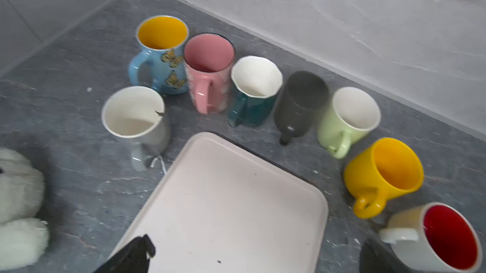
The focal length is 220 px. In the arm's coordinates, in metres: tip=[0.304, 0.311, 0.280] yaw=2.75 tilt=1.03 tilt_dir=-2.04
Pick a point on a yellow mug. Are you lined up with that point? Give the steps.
Yellow mug: pixel (388, 171)
Going straight down, the gripper lands at: (227, 262)
Offset right in the picture ≈ 0.270 m
Offset up in the picture ≈ 0.124 m
Picture right, in the arm's axes = (cos(yaw), sin(yaw)) = (cos(2.75), sin(2.75)) = (-0.924, 0.382)
Picture up, in the arm's axes = (-sin(yaw), cos(yaw)) = (-0.382, -0.924)
Move = offset right · picture right + offset up · picture up = 0.270 · (-0.924, 0.382) + 0.124 · (-0.382, -0.924) = (-0.297, -0.011) m
Target = tip + move = (0.304, 0.311) + (-0.297, -0.011) = (0.007, 0.300) m
Distance to move = √((-0.297)² + (-0.011)²) = 0.297 m
Lined up (within 0.02 m)? 0.297 ≥ 0.02, so no
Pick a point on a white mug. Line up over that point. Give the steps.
White mug: pixel (134, 118)
Going straight down, the gripper lands at: (227, 262)
Offset right in the picture ≈ -0.158 m
Offset up in the picture ≈ 0.180 m
Picture right, in the arm's axes = (cos(yaw), sin(yaw)) = (cos(2.75), sin(2.75)) = (-0.924, 0.382)
Picture up, in the arm's axes = (-sin(yaw), cos(yaw)) = (-0.382, -0.924)
Move = offset right · picture right + offset up · picture up = -0.158 · (-0.924, 0.382) + 0.180 · (-0.382, -0.924) = (0.077, -0.227) m
Target = tip + move = (0.304, 0.311) + (0.077, -0.227) = (0.381, 0.084) m
Distance to move = √(0.077² + (-0.227)²) = 0.240 m
Lined up before the move (within 0.02 m)? 0.240 ≥ 0.02, so no
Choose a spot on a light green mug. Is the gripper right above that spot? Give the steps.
Light green mug: pixel (352, 116)
Going straight down, the gripper lands at: (227, 262)
Offset right in the picture ≈ 0.215 m
Offset up in the picture ≈ 0.214 m
Picture right, in the arm's axes = (cos(yaw), sin(yaw)) = (cos(2.75), sin(2.75)) = (-0.924, 0.382)
Picture up, in the arm's axes = (-sin(yaw), cos(yaw)) = (-0.382, -0.924)
Move = offset right · picture right + offset up · picture up = 0.215 · (-0.924, 0.382) + 0.214 · (-0.382, -0.924) = (-0.280, -0.116) m
Target = tip + move = (0.304, 0.311) + (-0.280, -0.116) = (0.024, 0.195) m
Distance to move = √((-0.280)² + (-0.116)²) = 0.303 m
Lined up (within 0.02 m)? 0.303 ≥ 0.02, so no
